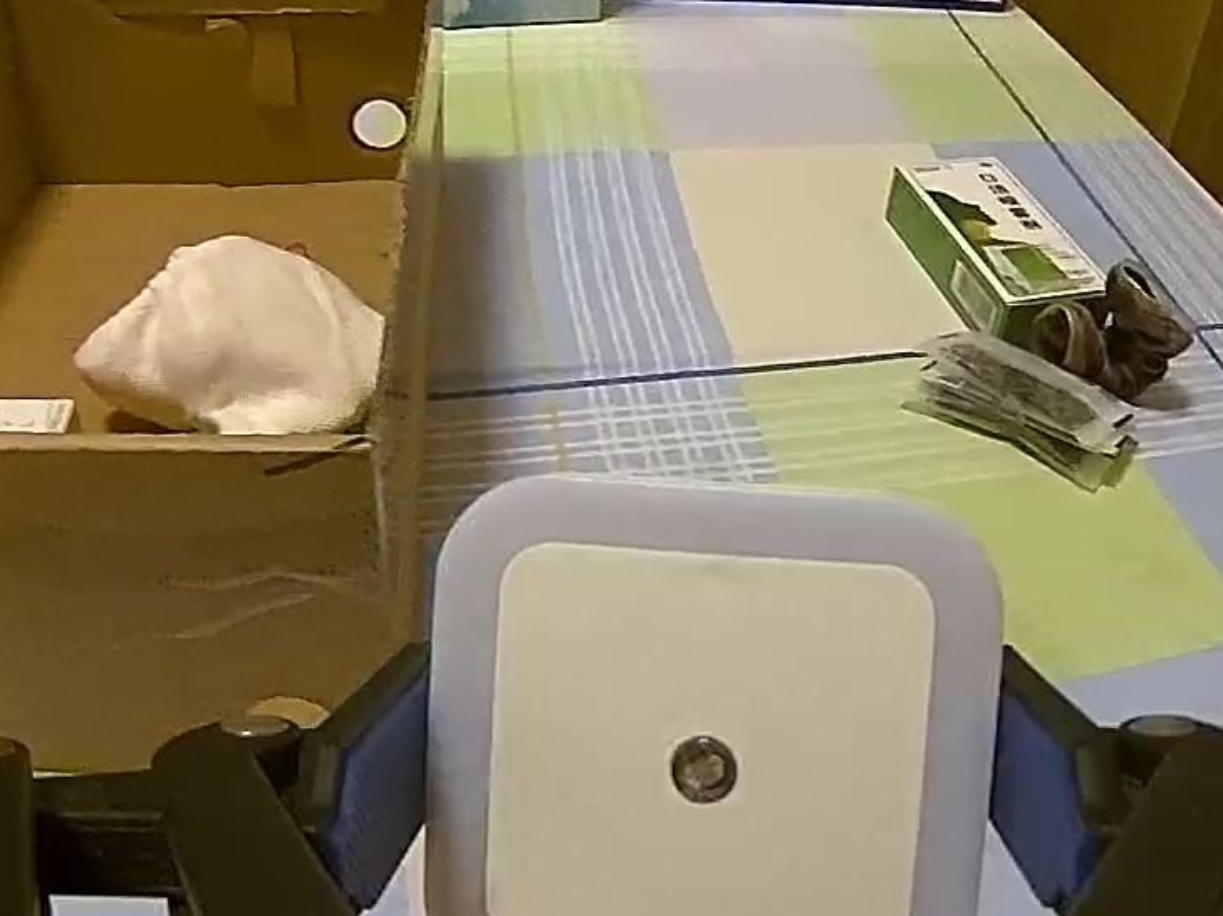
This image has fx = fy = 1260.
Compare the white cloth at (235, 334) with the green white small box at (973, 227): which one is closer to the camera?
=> The white cloth
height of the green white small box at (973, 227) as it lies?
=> 3.3 cm
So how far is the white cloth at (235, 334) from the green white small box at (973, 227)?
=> 31.6 cm
